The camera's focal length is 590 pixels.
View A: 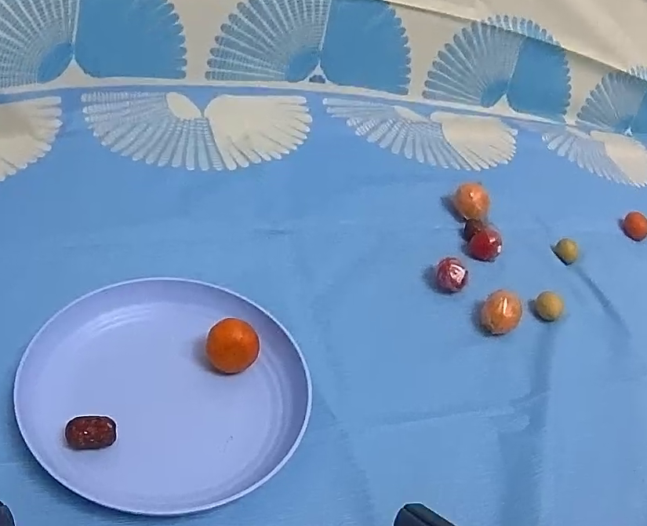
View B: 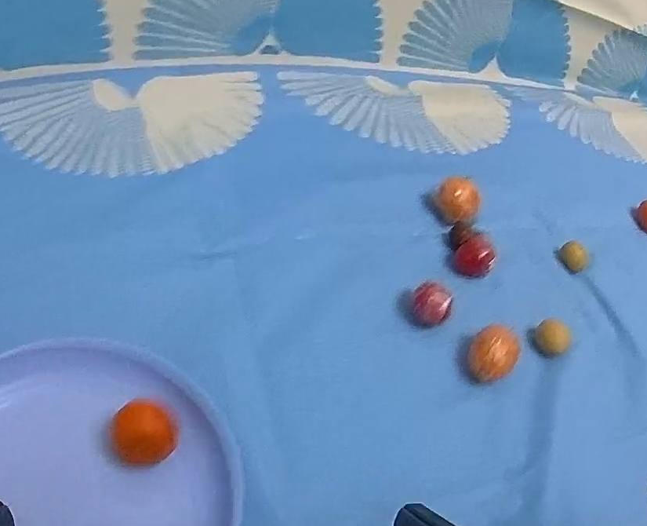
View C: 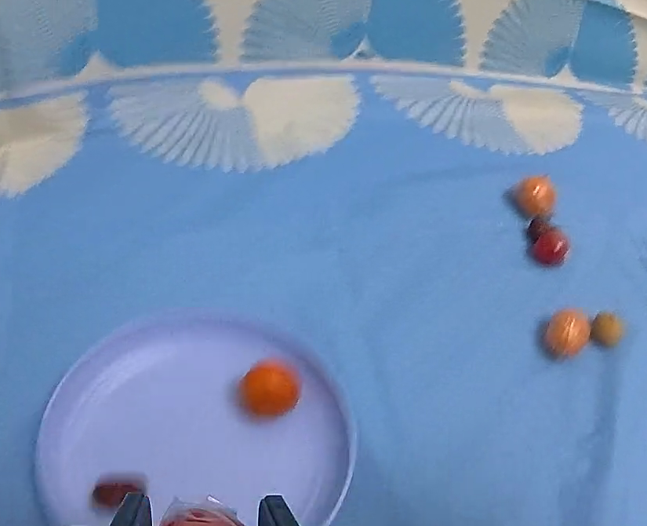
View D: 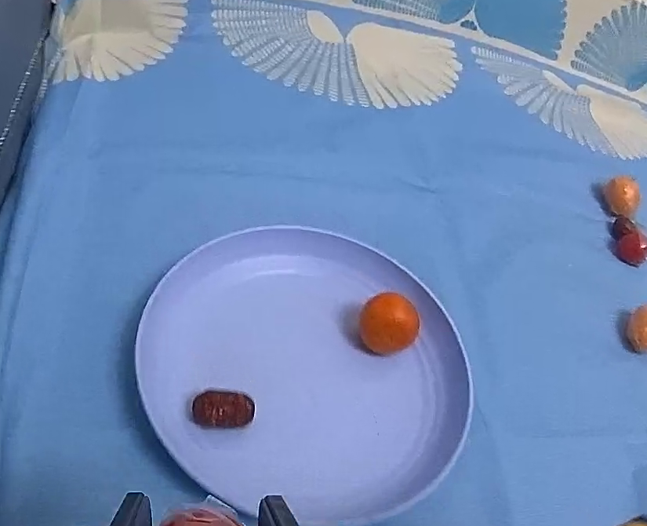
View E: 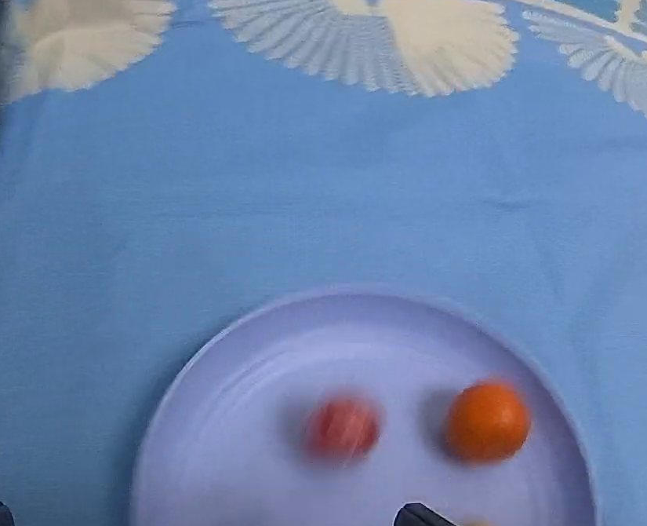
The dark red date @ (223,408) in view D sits 30 centimetres from the camera.
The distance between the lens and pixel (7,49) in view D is 38 centimetres.
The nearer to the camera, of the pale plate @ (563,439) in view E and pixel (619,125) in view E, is the pale plate @ (563,439) in view E.
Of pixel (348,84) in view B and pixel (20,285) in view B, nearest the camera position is pixel (20,285) in view B.
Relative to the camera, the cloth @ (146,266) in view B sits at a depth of 42 centimetres.
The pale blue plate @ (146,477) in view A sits 33 centimetres from the camera.
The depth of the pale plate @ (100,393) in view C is 37 centimetres.
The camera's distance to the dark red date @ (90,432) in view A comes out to 33 centimetres.
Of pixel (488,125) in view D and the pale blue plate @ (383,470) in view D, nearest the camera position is the pale blue plate @ (383,470) in view D.
